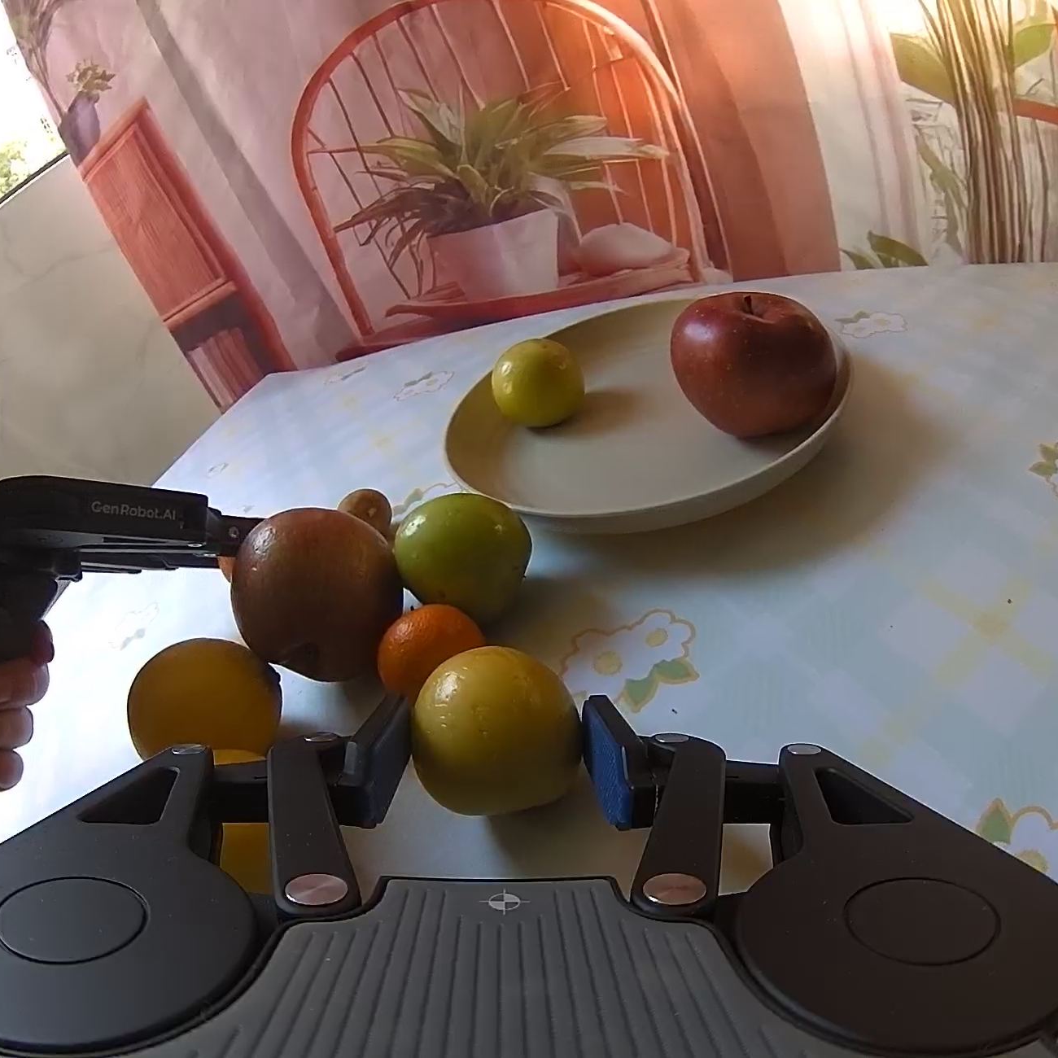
**Which is shorter in length in real life, the yellow-green fruit located at x=495, y=721 or the red apple?**
The yellow-green fruit

**With the red apple as the destination, does the yellow-green fruit located at x=495, y=721 travel closer to the camera or farther from the camera?**
Farther

**From the camera's point of view, does the small orange located at x=432, y=633 need to move closer or farther to get to the yellow-green fruit located at x=495, y=721?**
Closer

**i need to know: does the beige plate located at x=636, y=465 go farther from the camera or closer to the camera when it's moved to the yellow-green fruit located at x=495, y=721?**
Closer

**The yellow-green fruit located at x=495, y=721 remains still. In the picture, must the red apple travel down or up to get to it?**
Down

**What horizontal direction, left or right, takes the small orange located at x=432, y=633 to the beige plate located at x=636, y=465 in this picture?**
Right

